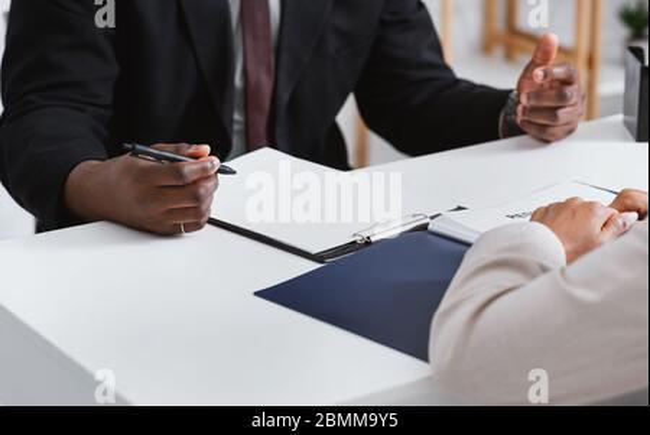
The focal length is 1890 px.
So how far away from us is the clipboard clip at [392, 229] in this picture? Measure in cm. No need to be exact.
Around 194 centimeters.
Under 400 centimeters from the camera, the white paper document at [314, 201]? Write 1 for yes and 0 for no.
1
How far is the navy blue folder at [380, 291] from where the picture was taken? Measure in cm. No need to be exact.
Around 178 centimeters.
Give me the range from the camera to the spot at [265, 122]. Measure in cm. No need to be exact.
Around 241 centimeters.
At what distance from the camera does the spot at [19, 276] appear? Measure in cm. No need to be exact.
Around 185 centimeters.
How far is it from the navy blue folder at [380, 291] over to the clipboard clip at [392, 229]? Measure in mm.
Around 172 millimeters.
